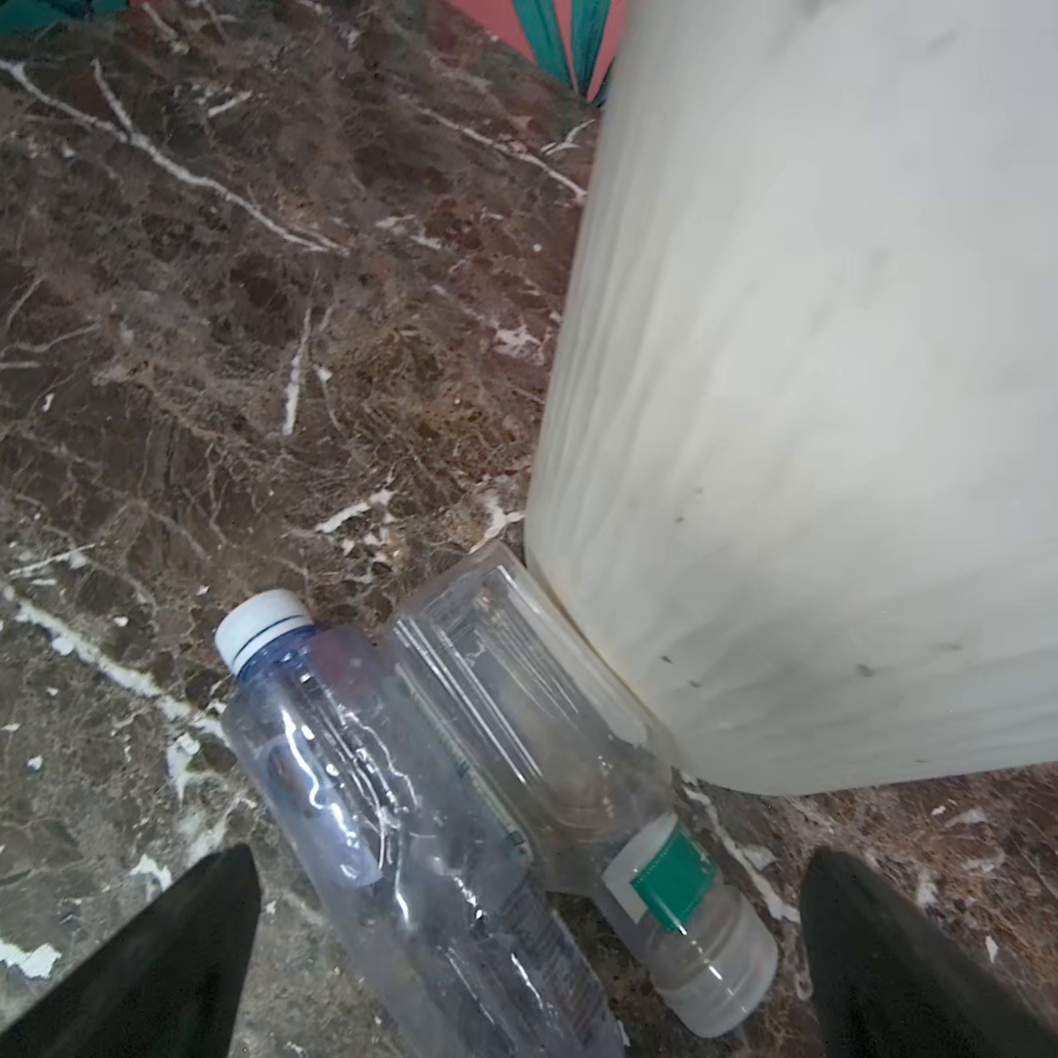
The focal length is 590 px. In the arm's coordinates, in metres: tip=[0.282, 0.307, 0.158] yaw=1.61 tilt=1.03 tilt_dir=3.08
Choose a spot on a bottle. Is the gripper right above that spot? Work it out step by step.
Bottle: at (464, 949)
Where the gripper would land: (463, 911)
Offset right in the picture: about 0.001 m
Offset up in the picture: about -0.009 m
Picture right, in the arm's axes = (cos(yaw), sin(yaw)) = (cos(1.61), sin(1.61)) = (-0.039, 0.999)
Picture up, in the arm's axes = (-sin(yaw), cos(yaw)) = (-0.999, -0.039)
Move = offset right * picture right + offset up * picture up = 0.001 * (-0.039, 0.999) + (-0.009) * (-0.999, -0.039) = (0.009, 0.001) m
New position = tip + move = (0.282, 0.307) + (0.009, 0.001) = (0.291, 0.308) m
Distance to move = sqrt(0.009^2 + 0.001^2) = 0.009 m
Lined up (within 0.02 m)? 0.009 < 0.02, so yes
